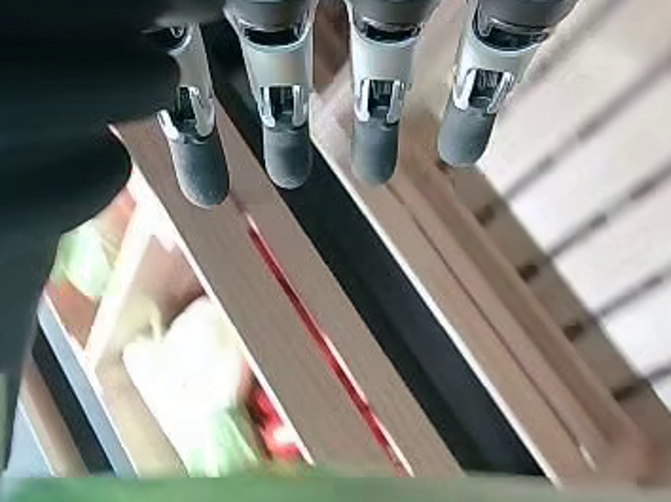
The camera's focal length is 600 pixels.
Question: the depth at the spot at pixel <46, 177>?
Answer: ~2.3 inches.

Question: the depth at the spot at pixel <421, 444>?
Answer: ~19.8 inches.

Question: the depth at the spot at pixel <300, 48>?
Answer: ~5.9 inches.

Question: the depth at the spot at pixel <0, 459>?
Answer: ~2.8 inches.

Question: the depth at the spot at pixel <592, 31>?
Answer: ~23.2 inches.

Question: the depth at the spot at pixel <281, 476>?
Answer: ~4.8 inches.

